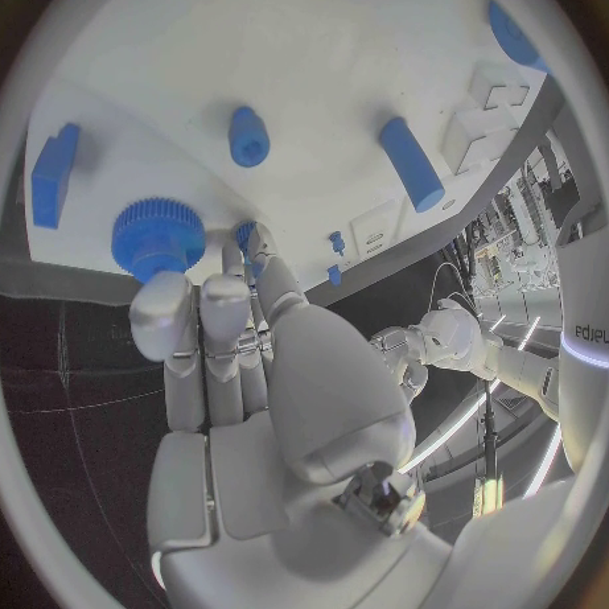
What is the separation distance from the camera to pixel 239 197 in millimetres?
96

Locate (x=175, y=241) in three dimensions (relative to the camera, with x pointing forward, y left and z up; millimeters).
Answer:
(84, 74, 29)

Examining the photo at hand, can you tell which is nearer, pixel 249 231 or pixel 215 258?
pixel 249 231

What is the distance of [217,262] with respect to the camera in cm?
14.9

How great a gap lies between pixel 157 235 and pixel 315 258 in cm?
18.3

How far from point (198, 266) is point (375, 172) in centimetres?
15.2

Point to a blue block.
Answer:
[50, 175]

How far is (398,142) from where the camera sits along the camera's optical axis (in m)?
0.063

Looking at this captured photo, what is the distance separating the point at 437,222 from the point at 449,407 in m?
1.430

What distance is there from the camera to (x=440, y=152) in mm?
101

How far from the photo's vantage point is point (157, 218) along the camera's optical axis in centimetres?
6.8

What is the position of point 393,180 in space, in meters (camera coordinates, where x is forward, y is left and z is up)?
(0.127, -0.076, 0.084)

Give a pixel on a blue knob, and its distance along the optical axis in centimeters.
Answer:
(249, 134), 4.2 centimeters

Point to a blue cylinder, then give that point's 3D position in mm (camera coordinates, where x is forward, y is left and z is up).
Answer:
(412, 161), at (61, -49, 51)

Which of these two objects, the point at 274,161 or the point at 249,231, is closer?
the point at 274,161

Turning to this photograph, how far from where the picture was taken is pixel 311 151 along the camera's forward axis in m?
0.071

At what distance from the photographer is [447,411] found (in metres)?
1.045

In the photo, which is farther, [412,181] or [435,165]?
[435,165]

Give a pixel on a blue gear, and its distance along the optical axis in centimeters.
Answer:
(156, 235), 7.4 centimeters

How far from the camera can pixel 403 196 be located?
6.15 inches

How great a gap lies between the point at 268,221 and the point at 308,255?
0.092 meters
